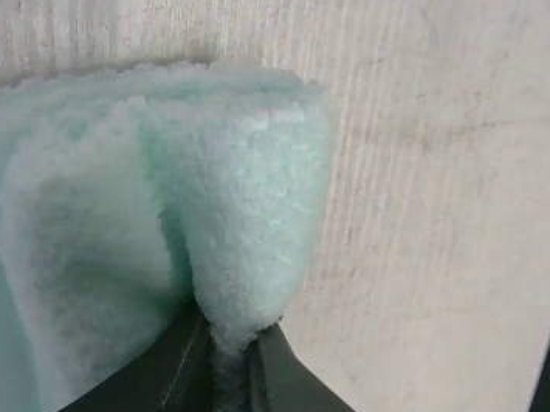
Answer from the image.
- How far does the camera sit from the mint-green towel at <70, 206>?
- Around 11.2 cm.
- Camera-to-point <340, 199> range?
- Maybe 18.2 cm.
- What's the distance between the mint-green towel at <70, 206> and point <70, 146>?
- Straight line: 1.1 cm.
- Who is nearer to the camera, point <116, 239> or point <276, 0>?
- Going with point <116, 239>.
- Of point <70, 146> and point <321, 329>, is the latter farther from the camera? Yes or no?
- Yes
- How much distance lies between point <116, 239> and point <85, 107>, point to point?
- Approximately 2.6 cm.
